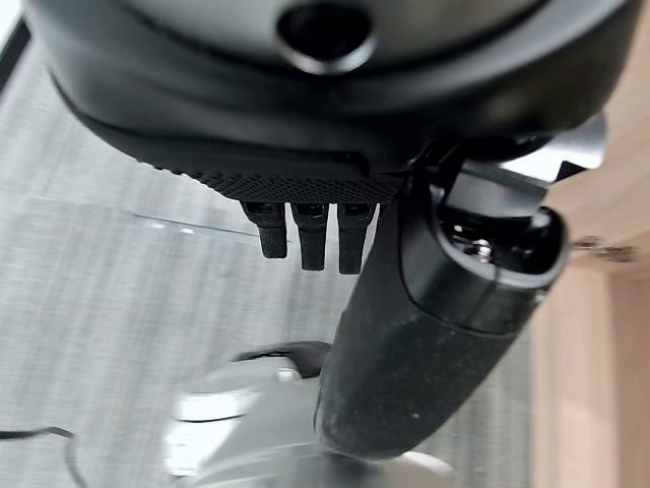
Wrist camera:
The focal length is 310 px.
**Question:** How far away does the spot at (452,382) sit from the point where this was shot (centimeters)? Number only.
**Answer:** 8.2

**Question:** Could you tell me how far apart the spot at (452,382) and the spot at (395,254) really are (centimeters)? Number only.
**Answer:** 3.9

**Question:** depth from camera for the spot at (395,254)
(in centimeters) Number only.
**Answer:** 7.3

**Question:** Tell me how far into the scene the spot at (511,263) sits, measured from the camera. (in centimeters) Number only.
**Answer:** 6.5

**Question:** What's the range from the camera to the spot at (445,353) (centimeters)? Number only.
**Answer:** 7.6

